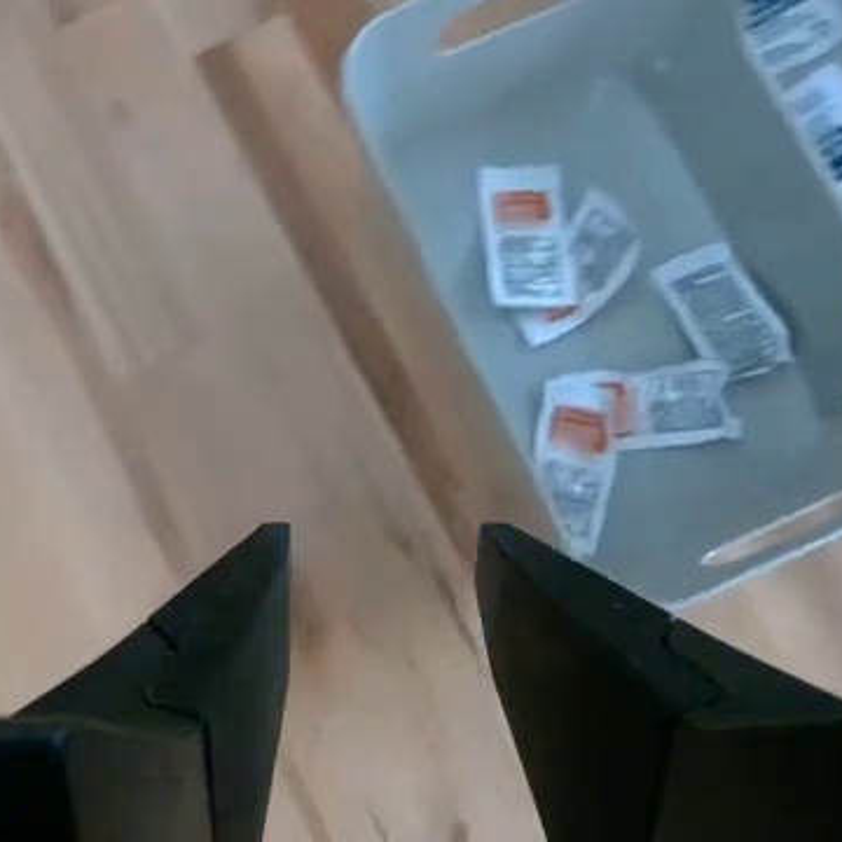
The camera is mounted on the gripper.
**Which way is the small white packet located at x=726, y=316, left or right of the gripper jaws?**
right

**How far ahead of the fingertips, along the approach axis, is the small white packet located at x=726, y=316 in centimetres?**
18.6 centimetres

